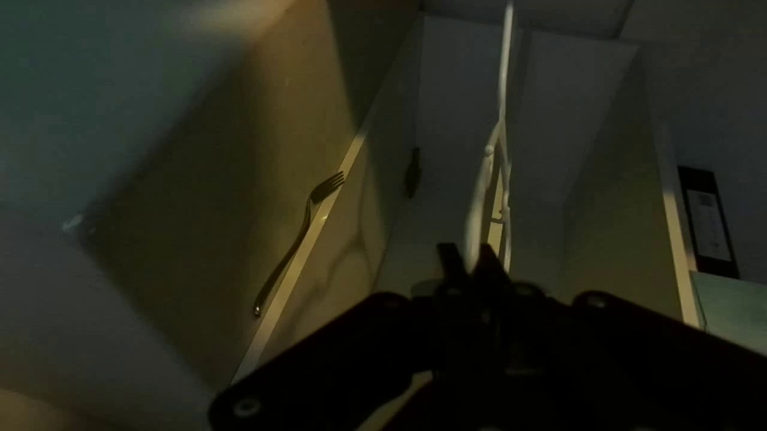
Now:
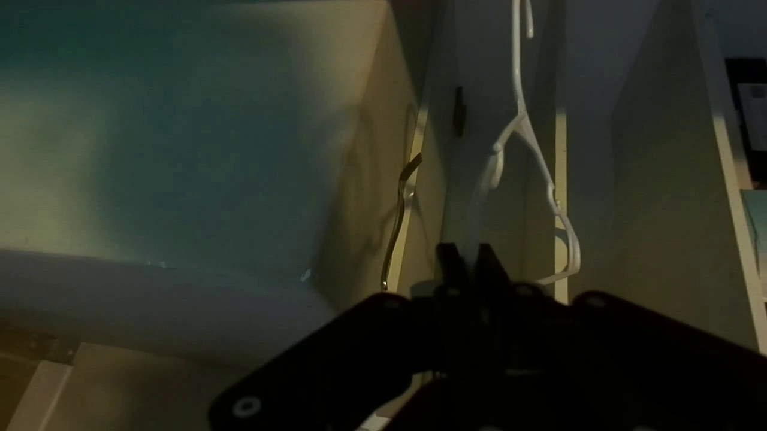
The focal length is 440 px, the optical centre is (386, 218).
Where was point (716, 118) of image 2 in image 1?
[667, 196]
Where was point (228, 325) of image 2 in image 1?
[24, 327]
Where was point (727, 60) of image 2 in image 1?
[679, 167]
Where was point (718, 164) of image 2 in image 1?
[666, 242]
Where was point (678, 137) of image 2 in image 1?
[627, 219]
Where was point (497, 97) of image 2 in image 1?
[454, 166]
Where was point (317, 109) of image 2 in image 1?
[188, 41]
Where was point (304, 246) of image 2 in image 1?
[88, 184]
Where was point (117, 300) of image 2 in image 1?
out of view
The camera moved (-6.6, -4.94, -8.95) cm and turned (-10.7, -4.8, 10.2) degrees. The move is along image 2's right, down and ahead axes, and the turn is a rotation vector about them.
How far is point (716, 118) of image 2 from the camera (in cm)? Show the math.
Same point in image 1: (667, 196)
Lens distortion: small
With the camera's turn undone = (667, 196) rotated by (10.7, 4.8, -10.2) degrees = (718, 49)
Disparity in y = 49 - 118 = -69 px
Pixels from centre = 49 - 218 = -169 px
Depth = (focal length * move down - pixels from centre * move ahead) / disparity = (440 * (-4.94) - (-169) * (-8.95)) / (-69) = (-2173.6 - 1512.55) / (-69) = -3686.15 / (-69) = 53.4 cm
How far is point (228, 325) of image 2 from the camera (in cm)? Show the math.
Same point in image 1: (24, 327)
Lens distortion: small
With the camera's turn undone = (24, 327) rotated by (10.7, 4.8, -10.2) degrees = (109, 292)
Disparity in x = 109 - 228 = -119 px
Pixels from centre = 109 - 386 = -277 px
Depth = (focal length * move right - pixels from centre * move ahead) / disparity = (440 * (-6.6) - (-277) * (-8.95)) / (-119) = (-2904 - 2479.15) / (-119) = -5383.15 / (-119) = 45.2 cm
